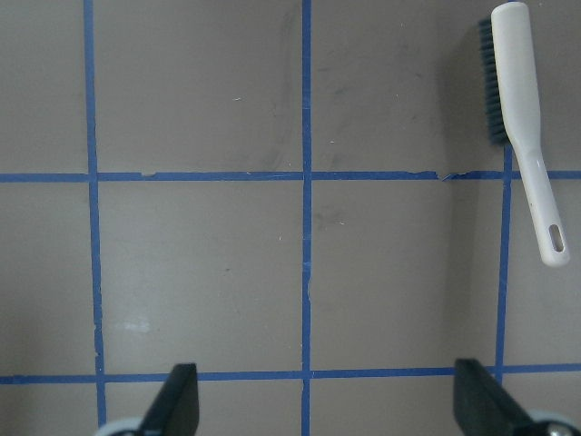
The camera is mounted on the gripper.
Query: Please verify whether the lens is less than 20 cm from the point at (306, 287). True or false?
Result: false
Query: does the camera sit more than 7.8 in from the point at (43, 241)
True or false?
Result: true
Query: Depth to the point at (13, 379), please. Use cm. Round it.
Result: It's roughly 50 cm from the lens.
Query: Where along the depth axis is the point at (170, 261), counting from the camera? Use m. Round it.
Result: The camera is 0.49 m from the point at (170, 261).
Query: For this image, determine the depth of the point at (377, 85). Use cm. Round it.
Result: Around 48 cm.
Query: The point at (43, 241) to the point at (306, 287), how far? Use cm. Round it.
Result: That's roughly 31 cm.
